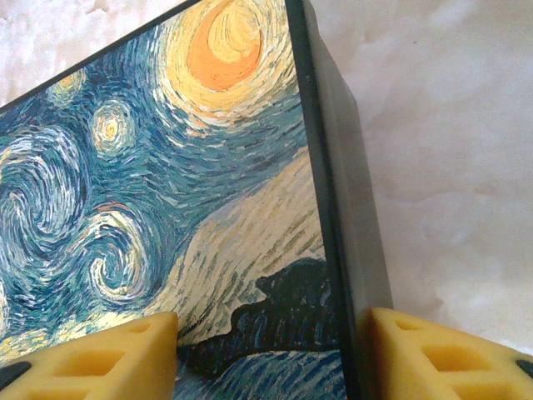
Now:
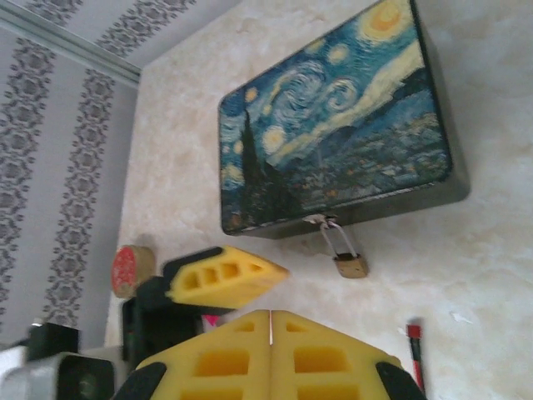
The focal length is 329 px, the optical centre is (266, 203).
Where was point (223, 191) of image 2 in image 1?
out of view
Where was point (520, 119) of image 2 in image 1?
[417, 246]
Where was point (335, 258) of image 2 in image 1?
out of view
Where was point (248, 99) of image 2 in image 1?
out of view
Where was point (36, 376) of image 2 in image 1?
out of view
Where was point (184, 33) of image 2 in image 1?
out of view
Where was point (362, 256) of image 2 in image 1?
out of view
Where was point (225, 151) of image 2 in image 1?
out of view
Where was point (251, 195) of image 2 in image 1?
out of view
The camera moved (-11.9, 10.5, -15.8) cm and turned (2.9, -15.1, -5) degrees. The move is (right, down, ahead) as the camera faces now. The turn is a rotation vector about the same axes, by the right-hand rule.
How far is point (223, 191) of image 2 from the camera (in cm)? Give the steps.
Same point in image 1: out of view, so can't triangulate
Depth ~ 38.5 cm
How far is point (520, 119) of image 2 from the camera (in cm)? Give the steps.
Same point in image 1: (417, 246)
Lens distortion: small
Without the rotation = (417, 246) rotated by (-2.9, 15.1, 5) degrees = (536, 292)
Parallax in y = 292 - 119 = 173 px
Pixels from centre = 292 - 203 = 89 px
Depth = (focal length * move down - pixels from centre * move ahead) / parallax = (329 * 10.5 - 89 * (-15.8)) / 173 = (3454.5 - (-1406.2)) / 173 = 4860.7 / 173 = 28.1 cm
